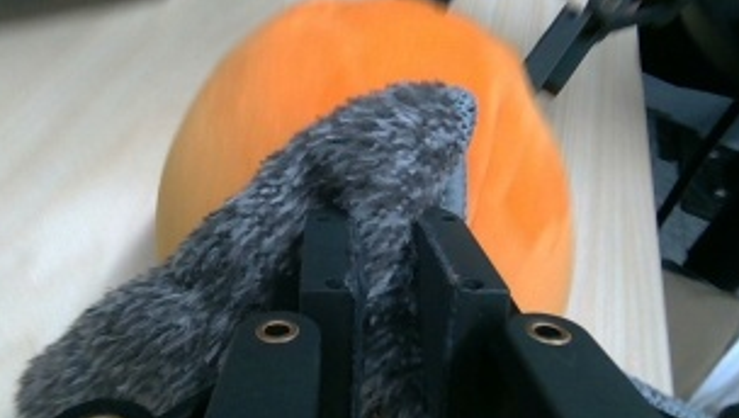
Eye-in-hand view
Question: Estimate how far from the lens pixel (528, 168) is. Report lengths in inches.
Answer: About 4.9 inches.

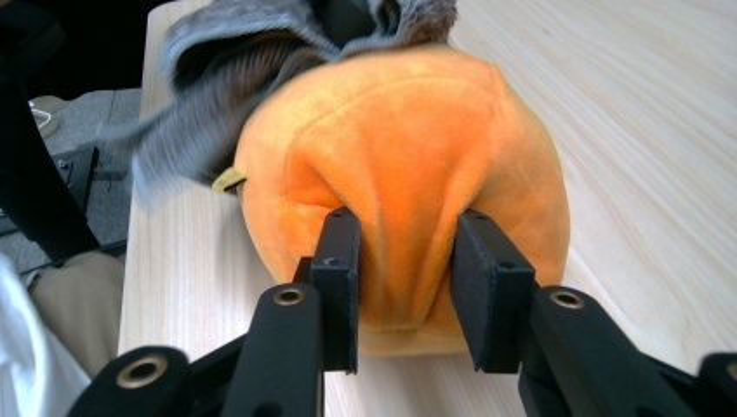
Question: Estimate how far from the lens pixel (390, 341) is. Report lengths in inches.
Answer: About 4.0 inches.

